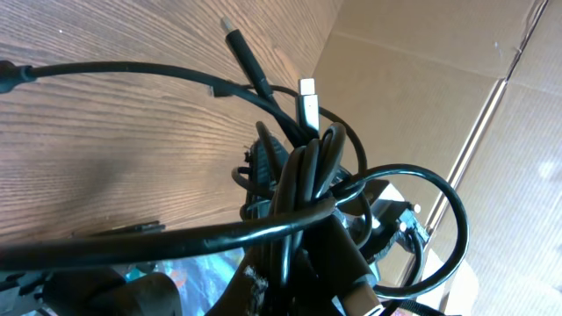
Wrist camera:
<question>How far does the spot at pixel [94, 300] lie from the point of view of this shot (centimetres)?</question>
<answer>25.6 cm or so.</answer>
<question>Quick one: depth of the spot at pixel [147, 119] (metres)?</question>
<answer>About 0.373 m.</answer>
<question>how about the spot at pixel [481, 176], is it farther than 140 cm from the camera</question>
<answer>No</answer>
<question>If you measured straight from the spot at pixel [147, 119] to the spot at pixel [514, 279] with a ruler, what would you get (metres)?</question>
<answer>They're about 0.796 m apart.</answer>
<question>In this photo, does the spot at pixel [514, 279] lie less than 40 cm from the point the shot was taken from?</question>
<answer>No</answer>
